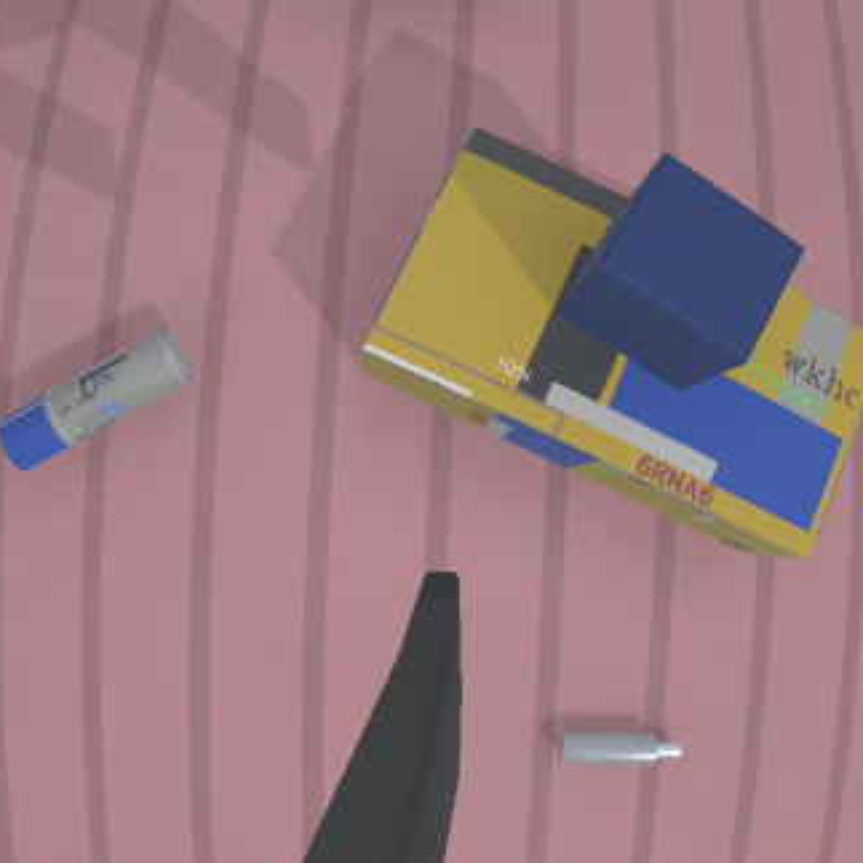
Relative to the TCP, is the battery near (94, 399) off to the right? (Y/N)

N.

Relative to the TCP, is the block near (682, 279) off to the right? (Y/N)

Y.

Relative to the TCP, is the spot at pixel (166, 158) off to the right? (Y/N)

N.

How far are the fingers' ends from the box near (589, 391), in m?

That's about 0.127 meters.

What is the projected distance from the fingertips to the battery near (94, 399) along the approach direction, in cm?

About 14.3 centimeters along the axis.

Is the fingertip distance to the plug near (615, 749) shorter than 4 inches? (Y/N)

N.

